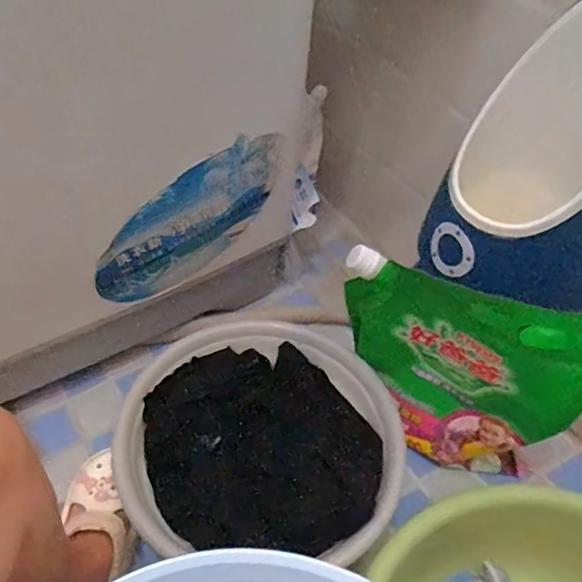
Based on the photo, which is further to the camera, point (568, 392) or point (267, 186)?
point (267, 186)

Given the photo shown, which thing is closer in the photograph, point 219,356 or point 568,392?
point 568,392

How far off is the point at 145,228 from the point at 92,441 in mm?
355

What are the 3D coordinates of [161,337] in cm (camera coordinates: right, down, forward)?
(-21.4, 7.6, 88.7)

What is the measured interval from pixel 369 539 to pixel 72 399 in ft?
1.706

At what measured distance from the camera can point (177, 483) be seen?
0.688 meters

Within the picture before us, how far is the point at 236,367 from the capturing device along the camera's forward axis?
76.3 centimetres

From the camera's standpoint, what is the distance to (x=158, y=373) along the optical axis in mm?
719

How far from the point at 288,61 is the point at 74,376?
0.552 meters

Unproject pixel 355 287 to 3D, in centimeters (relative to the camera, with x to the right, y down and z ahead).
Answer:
(7.3, -0.3, 64.7)

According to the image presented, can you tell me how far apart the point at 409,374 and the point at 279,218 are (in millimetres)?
288

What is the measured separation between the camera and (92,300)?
0.701 metres

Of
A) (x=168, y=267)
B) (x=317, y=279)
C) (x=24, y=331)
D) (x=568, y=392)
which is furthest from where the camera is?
(x=317, y=279)

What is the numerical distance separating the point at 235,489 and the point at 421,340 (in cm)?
30.7

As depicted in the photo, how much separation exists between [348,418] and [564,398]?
26.2 centimetres

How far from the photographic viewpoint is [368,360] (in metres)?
0.749

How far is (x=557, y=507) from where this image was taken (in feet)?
2.083

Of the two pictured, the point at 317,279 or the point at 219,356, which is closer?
the point at 219,356

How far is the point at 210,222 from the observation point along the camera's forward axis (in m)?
0.744

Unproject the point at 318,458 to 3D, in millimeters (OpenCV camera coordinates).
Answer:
(37, 227, 733)

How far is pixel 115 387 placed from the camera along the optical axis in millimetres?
880

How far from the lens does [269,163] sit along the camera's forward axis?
73.9 centimetres

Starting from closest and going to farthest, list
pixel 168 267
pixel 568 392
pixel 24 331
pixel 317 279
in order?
1. pixel 568 392
2. pixel 24 331
3. pixel 168 267
4. pixel 317 279
